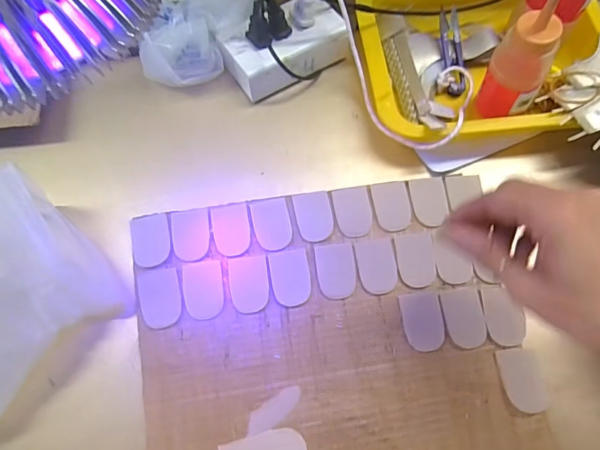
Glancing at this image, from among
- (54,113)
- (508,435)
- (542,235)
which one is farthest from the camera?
(54,113)

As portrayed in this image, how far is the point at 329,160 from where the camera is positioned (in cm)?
40.7

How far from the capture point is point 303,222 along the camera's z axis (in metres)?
0.38

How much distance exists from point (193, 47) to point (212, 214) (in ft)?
0.54

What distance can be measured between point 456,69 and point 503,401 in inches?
12.29

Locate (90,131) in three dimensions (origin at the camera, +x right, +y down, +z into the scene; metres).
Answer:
(-0.206, -0.092, 0.418)

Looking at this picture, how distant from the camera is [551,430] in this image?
319mm

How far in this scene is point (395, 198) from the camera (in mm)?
382

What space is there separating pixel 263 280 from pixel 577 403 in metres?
0.27

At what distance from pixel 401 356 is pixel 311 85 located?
0.28m

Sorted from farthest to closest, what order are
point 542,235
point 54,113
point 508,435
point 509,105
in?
point 54,113 → point 509,105 → point 508,435 → point 542,235

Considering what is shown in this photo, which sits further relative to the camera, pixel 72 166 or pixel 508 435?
pixel 72 166

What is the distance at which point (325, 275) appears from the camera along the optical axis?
359 mm

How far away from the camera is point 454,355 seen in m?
0.34

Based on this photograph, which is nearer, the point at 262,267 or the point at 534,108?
the point at 262,267

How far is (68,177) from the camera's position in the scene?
397 mm

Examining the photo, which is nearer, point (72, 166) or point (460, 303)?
point (460, 303)

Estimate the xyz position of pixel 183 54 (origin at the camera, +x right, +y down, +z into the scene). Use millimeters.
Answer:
(-111, -163, 400)

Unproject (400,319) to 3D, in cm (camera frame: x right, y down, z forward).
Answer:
(8.3, 7.8, 34.7)

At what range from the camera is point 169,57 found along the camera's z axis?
0.40 meters

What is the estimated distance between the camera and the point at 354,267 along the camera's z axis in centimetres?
36.1

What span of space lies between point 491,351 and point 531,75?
233 millimetres

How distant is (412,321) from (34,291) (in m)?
0.29
